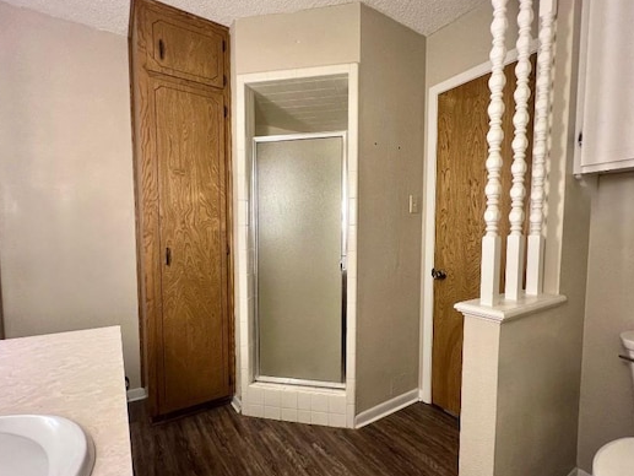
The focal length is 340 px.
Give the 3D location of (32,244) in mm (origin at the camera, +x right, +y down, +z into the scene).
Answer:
(-1679, 47, 2078)

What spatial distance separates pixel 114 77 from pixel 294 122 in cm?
122

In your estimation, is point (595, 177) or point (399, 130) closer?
point (595, 177)

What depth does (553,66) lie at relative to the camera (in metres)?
1.41

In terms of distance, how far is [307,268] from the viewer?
228 cm

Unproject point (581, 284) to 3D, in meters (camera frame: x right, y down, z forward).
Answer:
(1.18, 0.21, 1.50)

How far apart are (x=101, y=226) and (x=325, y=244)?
145cm

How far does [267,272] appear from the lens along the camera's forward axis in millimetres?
2295

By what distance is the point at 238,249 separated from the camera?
2.21m

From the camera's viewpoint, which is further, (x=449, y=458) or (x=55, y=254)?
(x=55, y=254)

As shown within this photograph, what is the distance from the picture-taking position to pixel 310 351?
88.6 inches

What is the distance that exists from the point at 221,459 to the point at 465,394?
51.2 inches

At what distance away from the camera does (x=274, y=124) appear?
280cm

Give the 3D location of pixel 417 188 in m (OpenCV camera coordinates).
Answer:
(0.67, -0.32, 2.30)

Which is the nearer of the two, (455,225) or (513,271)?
(513,271)

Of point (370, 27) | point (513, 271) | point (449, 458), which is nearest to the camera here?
point (513, 271)

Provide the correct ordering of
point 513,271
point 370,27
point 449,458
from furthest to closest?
point 370,27 → point 449,458 → point 513,271

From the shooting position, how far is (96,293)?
2.24m

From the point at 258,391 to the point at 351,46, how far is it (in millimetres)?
2134

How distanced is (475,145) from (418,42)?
80 centimetres

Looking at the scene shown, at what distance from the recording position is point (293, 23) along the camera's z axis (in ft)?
6.78

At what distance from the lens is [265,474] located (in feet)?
5.32

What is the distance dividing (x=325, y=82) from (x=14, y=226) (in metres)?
2.00
